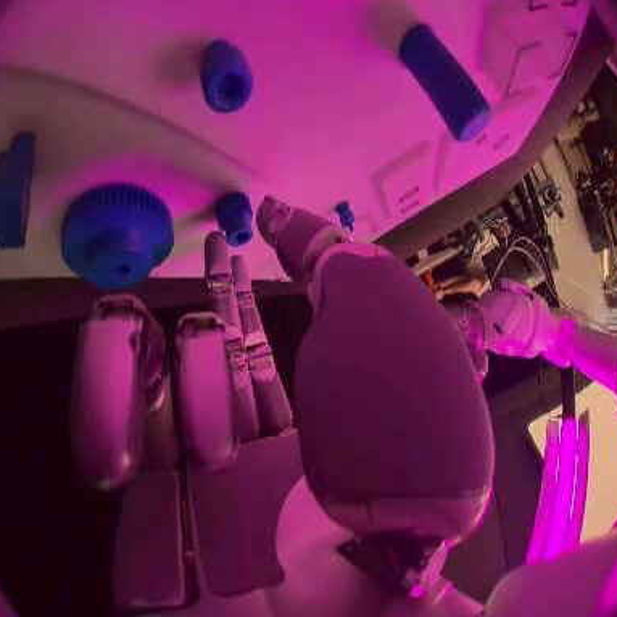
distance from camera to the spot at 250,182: 11cm
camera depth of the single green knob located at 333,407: not in view
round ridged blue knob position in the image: 116,232
